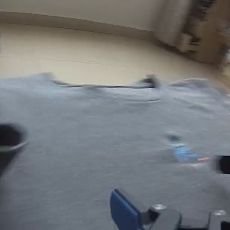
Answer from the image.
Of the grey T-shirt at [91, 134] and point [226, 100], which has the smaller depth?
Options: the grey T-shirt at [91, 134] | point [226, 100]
the grey T-shirt at [91, 134]
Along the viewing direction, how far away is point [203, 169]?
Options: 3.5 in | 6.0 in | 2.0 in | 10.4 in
10.4 in
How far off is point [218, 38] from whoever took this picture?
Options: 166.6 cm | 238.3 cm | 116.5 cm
238.3 cm
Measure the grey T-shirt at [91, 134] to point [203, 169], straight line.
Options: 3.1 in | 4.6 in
4.6 in
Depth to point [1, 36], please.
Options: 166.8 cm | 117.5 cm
166.8 cm
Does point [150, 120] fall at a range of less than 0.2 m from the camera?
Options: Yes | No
No
